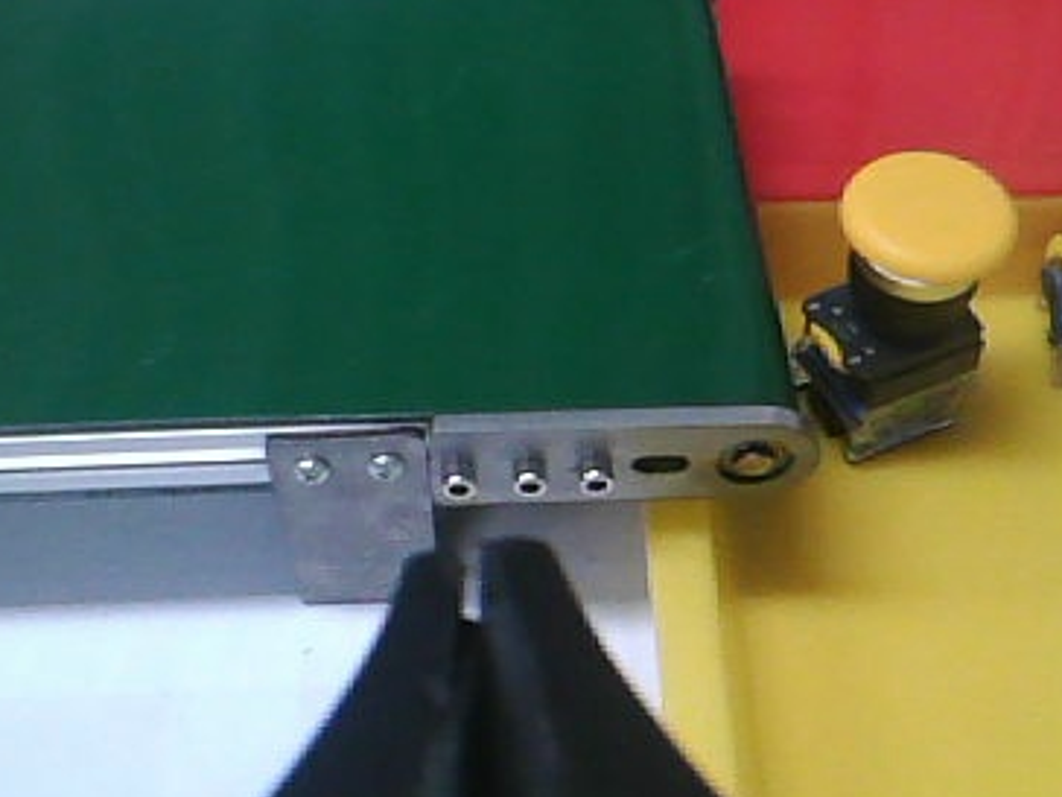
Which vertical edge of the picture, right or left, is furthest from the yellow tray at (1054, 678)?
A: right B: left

B

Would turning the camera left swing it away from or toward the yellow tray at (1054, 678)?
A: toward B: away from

B

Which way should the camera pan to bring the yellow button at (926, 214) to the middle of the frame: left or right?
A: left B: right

B

